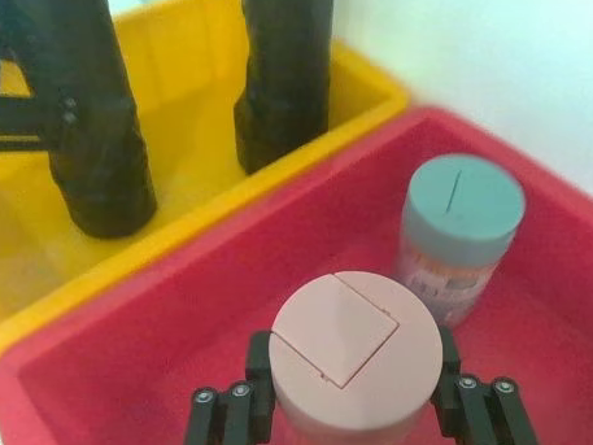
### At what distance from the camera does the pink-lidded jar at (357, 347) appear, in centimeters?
~14.6 cm

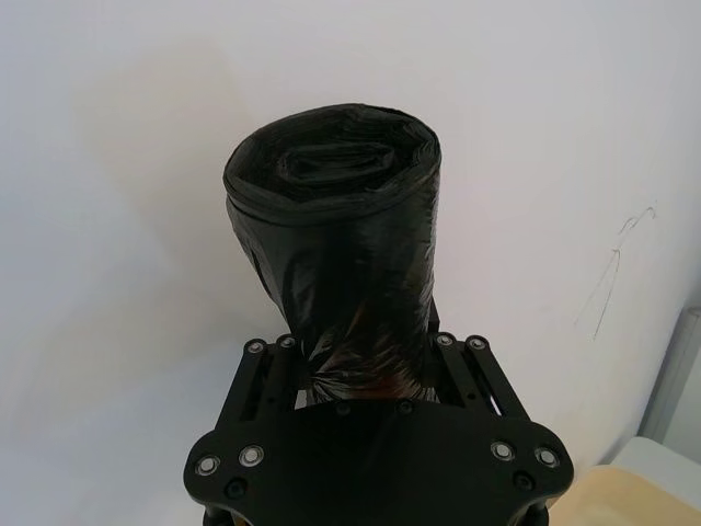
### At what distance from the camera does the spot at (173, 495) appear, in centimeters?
~18.6 cm

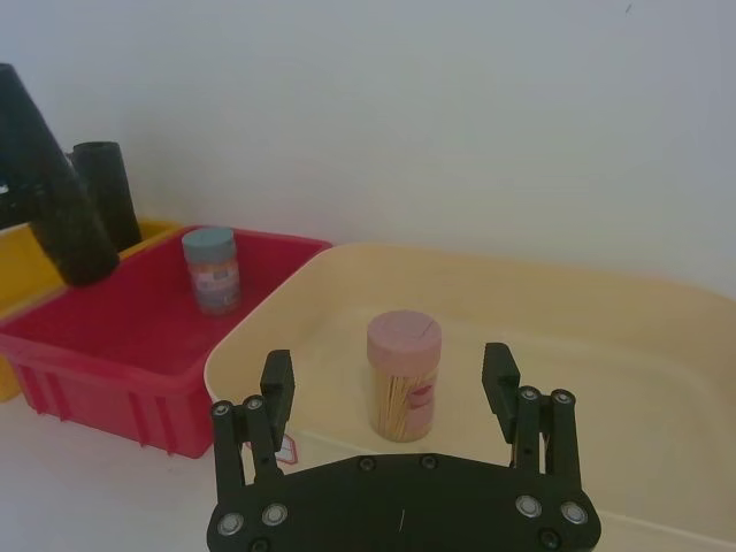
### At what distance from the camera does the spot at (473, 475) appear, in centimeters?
~11.0 cm

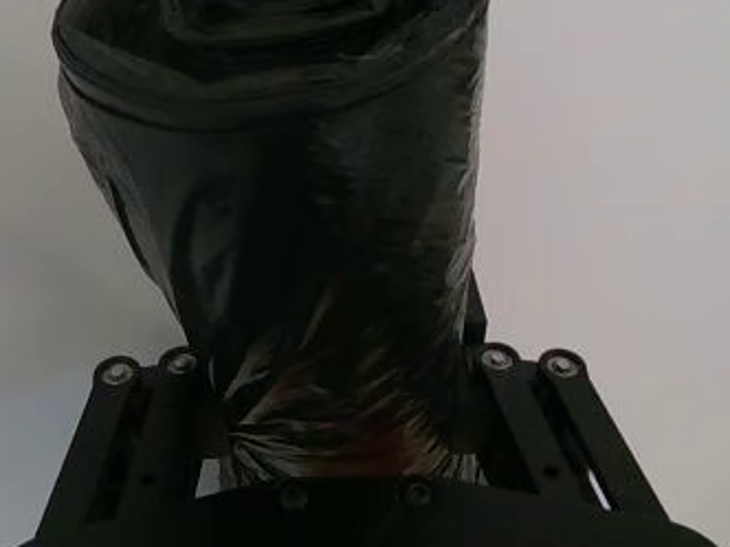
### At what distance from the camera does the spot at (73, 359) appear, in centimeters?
~17.8 cm

